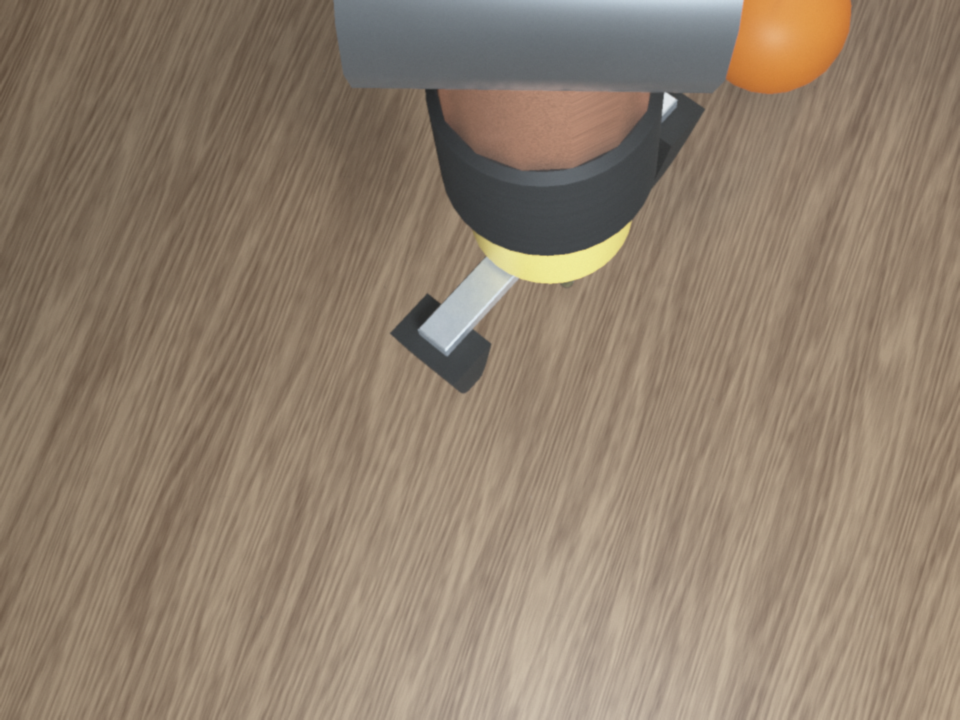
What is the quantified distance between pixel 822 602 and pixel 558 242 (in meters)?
0.317

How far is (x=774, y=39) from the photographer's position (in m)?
0.636

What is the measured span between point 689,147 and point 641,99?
0.330m

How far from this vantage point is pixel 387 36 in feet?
0.990

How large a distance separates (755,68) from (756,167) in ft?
0.196

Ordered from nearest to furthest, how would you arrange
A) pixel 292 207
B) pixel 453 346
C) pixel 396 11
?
pixel 396 11, pixel 453 346, pixel 292 207

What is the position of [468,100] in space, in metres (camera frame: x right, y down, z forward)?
(-0.003, -0.069, 0.354)

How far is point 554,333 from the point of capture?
67.5 cm

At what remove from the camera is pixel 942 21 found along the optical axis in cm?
70.4

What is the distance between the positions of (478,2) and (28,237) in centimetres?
45.6

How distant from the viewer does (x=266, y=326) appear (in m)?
0.677

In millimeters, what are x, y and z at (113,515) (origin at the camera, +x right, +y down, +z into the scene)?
(-182, 77, 661)

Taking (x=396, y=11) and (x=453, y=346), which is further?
(x=453, y=346)

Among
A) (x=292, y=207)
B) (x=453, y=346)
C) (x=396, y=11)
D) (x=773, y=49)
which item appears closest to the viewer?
(x=396, y=11)

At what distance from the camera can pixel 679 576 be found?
65.3 centimetres

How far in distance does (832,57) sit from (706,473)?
0.214 m

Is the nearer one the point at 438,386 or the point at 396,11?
the point at 396,11

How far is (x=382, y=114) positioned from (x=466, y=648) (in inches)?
10.89

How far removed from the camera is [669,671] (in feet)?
2.117

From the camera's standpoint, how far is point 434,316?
1.505 feet

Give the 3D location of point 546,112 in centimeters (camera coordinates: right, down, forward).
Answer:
(1.7, -6.5, 34.8)

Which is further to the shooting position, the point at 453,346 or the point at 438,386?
the point at 438,386

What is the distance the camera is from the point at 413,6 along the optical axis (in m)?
0.295
